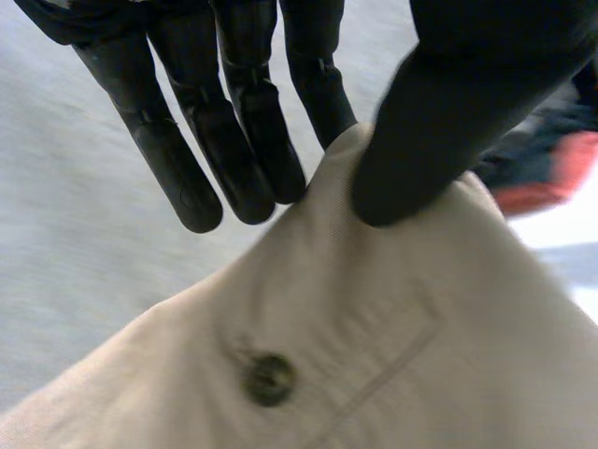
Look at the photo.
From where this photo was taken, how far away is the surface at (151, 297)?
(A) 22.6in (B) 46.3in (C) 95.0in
(A)
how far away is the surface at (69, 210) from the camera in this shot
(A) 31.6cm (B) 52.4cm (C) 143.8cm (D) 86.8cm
(B)
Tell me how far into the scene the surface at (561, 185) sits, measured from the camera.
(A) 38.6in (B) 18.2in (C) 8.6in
(B)
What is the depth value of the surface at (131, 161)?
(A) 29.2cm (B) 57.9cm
(B)
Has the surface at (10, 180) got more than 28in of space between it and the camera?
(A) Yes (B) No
(B)
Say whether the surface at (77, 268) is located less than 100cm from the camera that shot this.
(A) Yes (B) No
(A)
